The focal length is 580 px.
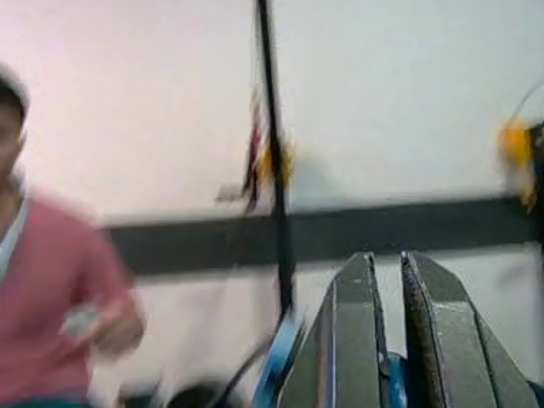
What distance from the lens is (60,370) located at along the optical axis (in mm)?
1220

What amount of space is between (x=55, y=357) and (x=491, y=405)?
1.260m

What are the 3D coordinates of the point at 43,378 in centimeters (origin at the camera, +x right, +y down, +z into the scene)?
(-44.1, 34.1, 120.0)

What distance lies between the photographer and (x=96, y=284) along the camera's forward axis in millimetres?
1256

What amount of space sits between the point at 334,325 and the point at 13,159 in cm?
118.9

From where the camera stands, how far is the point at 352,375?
73 millimetres

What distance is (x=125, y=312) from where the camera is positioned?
1264 mm

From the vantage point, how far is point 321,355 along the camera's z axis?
0.078 meters

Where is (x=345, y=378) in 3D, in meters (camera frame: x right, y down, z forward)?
(0.009, 0.022, 0.072)

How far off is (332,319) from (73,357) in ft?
4.133

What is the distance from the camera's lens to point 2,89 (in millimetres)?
1124

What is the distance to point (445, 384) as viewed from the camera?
72 millimetres

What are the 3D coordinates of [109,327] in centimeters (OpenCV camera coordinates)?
(-32.3, 24.8, 122.2)

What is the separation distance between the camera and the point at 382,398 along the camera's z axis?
0.235ft

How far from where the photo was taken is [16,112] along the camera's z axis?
3.773 ft
